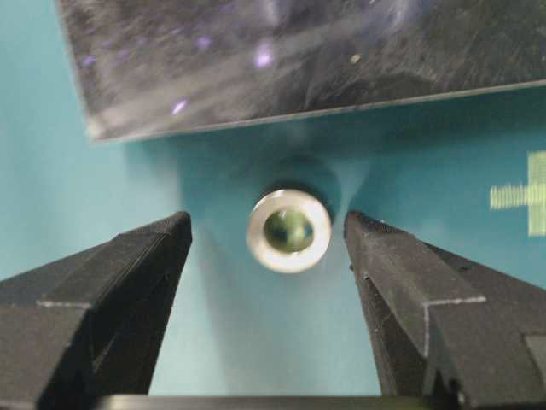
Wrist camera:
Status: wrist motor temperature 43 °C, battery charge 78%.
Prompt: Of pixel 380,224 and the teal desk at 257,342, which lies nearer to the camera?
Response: pixel 380,224

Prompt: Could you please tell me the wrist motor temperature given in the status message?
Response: It is 43 °C.

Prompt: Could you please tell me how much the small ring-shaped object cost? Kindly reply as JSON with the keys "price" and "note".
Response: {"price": null, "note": "I'm sorry, but the price can't be told from a photo."}

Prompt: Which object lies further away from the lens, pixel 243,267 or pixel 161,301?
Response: pixel 243,267

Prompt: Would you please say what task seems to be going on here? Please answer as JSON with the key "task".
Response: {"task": "The gripper seems to be lining up to pick up the small pale ring between its fingers."}

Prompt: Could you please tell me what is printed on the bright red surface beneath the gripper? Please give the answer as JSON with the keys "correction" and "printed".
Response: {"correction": "The surface is actually teal or blue-green, not red.", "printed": "Pale green markings are visible near the right edge."}

